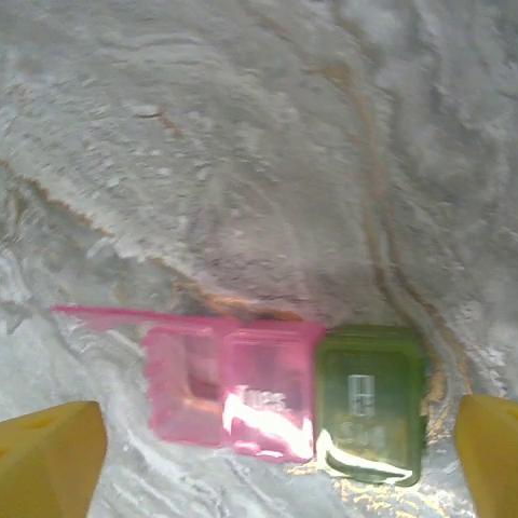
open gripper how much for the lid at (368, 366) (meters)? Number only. 0.028
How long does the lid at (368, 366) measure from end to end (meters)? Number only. 0.043
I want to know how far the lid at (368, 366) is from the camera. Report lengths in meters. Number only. 0.113
